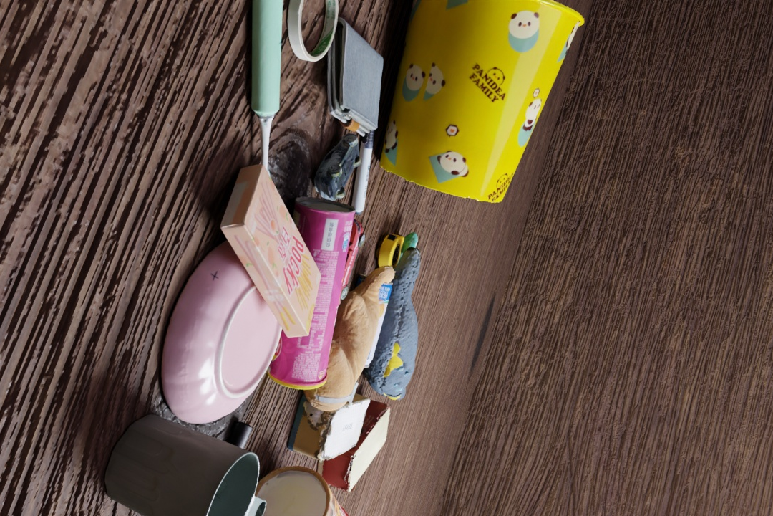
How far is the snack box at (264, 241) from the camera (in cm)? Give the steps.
Edge pixels: (233, 186), (309, 331)
True size ≈ 15.7 cm
Apparent size = sqrt((309 - 233)^2 + (331 - 186)^2) = 164 px
Focal length ≈ 660 px
Distance = focal length * true size / apparent size = 660 * 15.7 / 164 = 63.2 cm
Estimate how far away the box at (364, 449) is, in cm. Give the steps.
Edge pixels: (389, 407), (329, 484)
True size ≈ 16.5 cm
Apparent size = sqrt((389 - 329)^2 + (484 - 407)^2) = 98 px
Distance = focal length * true size / apparent size = 660 * 16.5 / 98 = 111.1 cm
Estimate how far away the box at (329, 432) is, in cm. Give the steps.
Edge pixels: (291, 427), (362, 427)
True size ≈ 10.7 cm
Apparent size = 362 - 291 = 71 px
Distance = focal length * true size / apparent size = 660 * 10.7 / 71 = 99.5 cm
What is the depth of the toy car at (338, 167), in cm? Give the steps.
Edge pixels: (351, 133), (324, 199)
True size ≈ 8.4 cm
Apparent size = sqrt((351 - 324)^2 + (199 - 133)^2) = 71 px
Distance = focal length * true size / apparent size = 660 * 8.4 / 71 = 78.1 cm
